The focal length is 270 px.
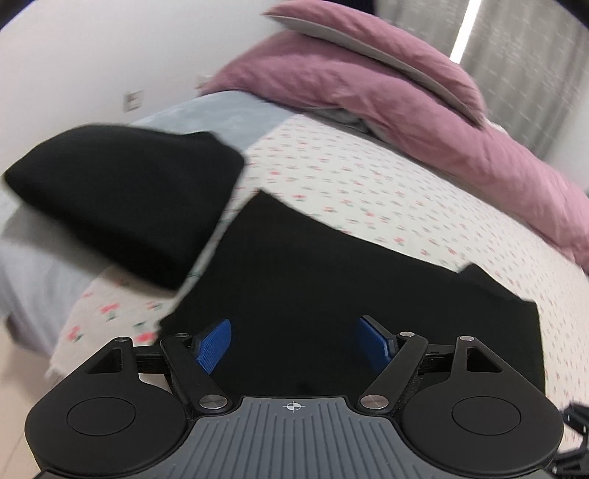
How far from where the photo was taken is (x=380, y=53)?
53.4 centimetres

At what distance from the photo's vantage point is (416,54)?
0.508 m

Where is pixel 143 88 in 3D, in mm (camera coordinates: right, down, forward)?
(-673, -741, 918)

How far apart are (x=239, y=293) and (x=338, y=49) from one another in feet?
2.262

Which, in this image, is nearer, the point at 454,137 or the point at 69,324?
the point at 69,324

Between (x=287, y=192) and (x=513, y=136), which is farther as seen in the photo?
(x=513, y=136)

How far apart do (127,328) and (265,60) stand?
706 mm

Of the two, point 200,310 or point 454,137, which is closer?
point 200,310

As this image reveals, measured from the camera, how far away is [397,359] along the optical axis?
0.260 feet

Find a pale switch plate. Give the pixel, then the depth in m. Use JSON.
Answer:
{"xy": [133, 100], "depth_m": 0.907}

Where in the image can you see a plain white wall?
(92,55)

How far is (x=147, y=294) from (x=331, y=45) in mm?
738

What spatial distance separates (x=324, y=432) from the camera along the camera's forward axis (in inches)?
1.95

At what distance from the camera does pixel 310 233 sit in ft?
0.998

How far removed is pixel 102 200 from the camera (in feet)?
0.596

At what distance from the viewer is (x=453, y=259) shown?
1.250 feet

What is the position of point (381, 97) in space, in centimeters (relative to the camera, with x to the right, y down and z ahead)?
(20.6, -38.0, 55.8)

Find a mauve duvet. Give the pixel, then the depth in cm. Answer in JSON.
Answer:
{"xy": [423, 122], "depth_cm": 56.1}

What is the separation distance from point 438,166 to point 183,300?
0.666 metres

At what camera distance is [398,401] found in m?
0.059
